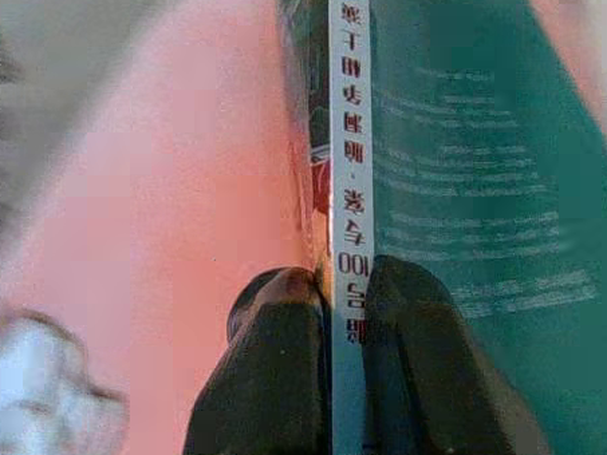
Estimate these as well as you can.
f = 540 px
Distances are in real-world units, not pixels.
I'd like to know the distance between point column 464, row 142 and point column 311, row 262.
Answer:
2.4 inches
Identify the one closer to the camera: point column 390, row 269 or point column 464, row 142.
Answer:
point column 390, row 269
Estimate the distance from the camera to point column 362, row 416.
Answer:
3.2 inches
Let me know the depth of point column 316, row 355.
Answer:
2.7 inches
